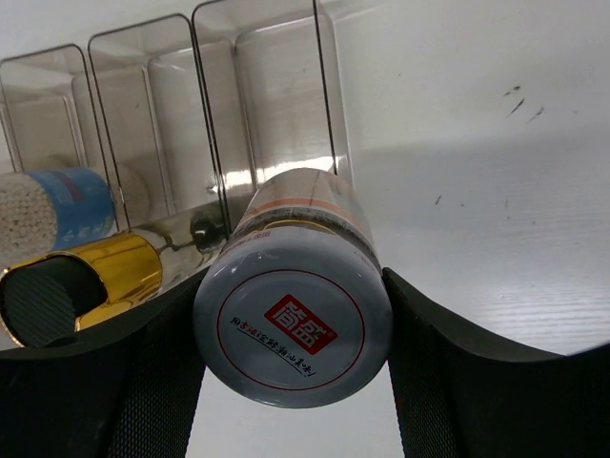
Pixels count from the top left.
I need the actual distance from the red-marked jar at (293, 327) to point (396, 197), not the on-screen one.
7.6 in
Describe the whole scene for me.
A jar with a round white lid printed in red and black is at the gripper, over a pale surface. Behind it is a clear plastic organizer with open compartments, and on the left are a shiny gold cylinder with a black end and a clear container with a blue label. There are a few small dark marks on the surface to the right.
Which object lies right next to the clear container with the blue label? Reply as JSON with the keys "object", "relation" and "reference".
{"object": "shiny gold cylinder with a black end", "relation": "next to", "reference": "clear container with the blue label"}
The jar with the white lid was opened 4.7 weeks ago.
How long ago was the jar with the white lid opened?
4.7 weeks ago
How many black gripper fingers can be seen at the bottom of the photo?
Two fingers
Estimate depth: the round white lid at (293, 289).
4.1 in
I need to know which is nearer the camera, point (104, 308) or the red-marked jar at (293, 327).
the red-marked jar at (293, 327)
